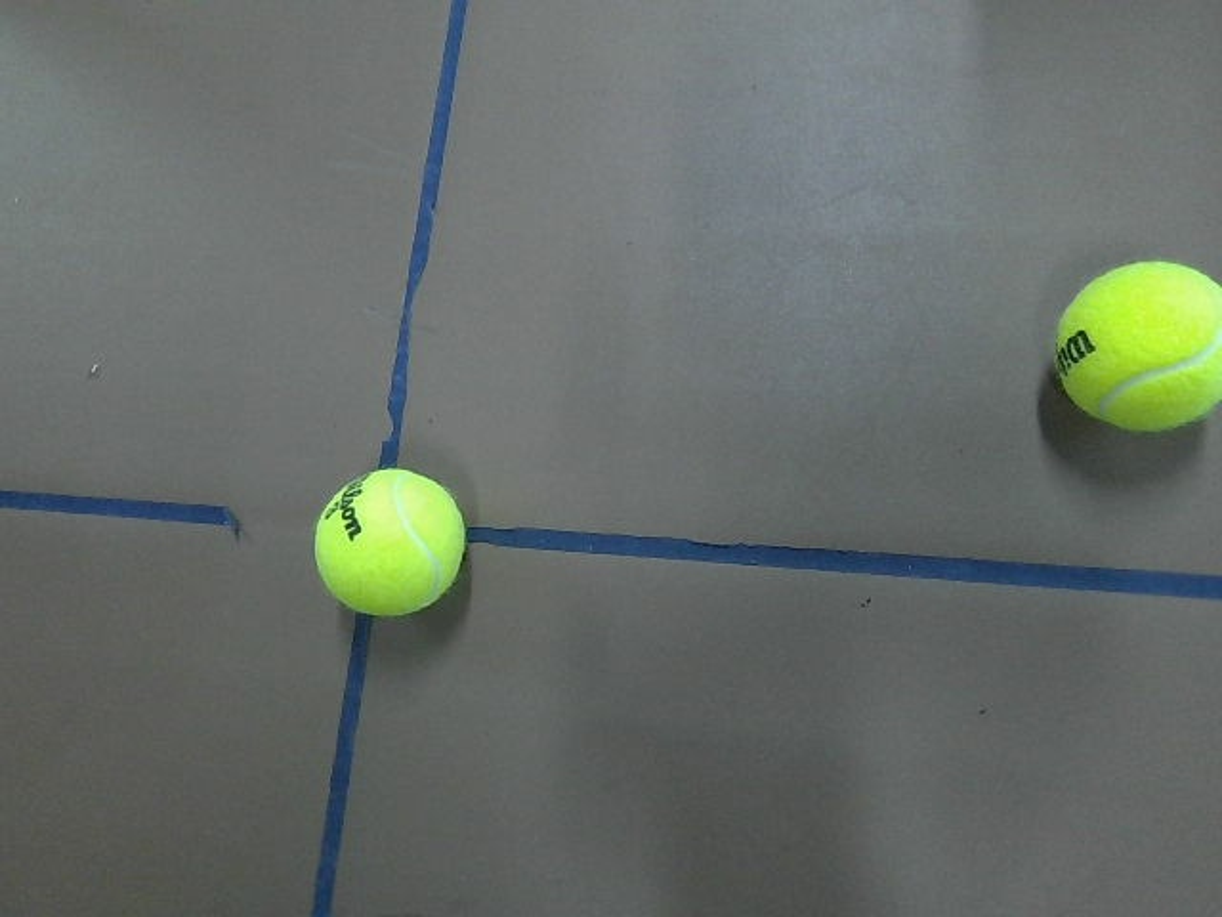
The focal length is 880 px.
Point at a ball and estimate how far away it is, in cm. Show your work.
Pixel: (388, 533)
Edge pixels: (316, 541), (464, 541)
Span in pixels = 464 - 316 = 148 px
True span ~ 6.6 cm
Distance = focal length * true span / span in pixels = 880 * 6.6 / 148 = 39.2 cm
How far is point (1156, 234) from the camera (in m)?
0.404
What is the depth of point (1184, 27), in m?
0.419
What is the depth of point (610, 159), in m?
0.471
